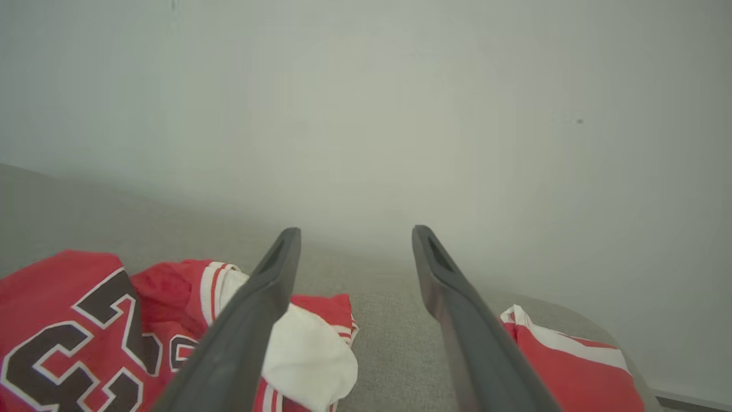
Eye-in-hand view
Operator: How far away from the viewer does the spot at pixel (361, 26) sit?
Robot: 361 millimeters.
Operator: Seen from the camera, which is farther off, the spot at pixel (74, 18) or the spot at pixel (82, 183)?
Robot: The spot at pixel (82, 183).
Operator: I need to know: is the spot at pixel (287, 206) nearer the camera than the spot at pixel (174, 265) is?
Robot: No.
Operator: Has the spot at pixel (458, 242) got more than 840 millimeters of space between it and the camera?
Robot: No.
Operator: Give me the direct distance from the spot at pixel (361, 26) to the spot at pixel (74, 18).
Robot: 469 millimeters.
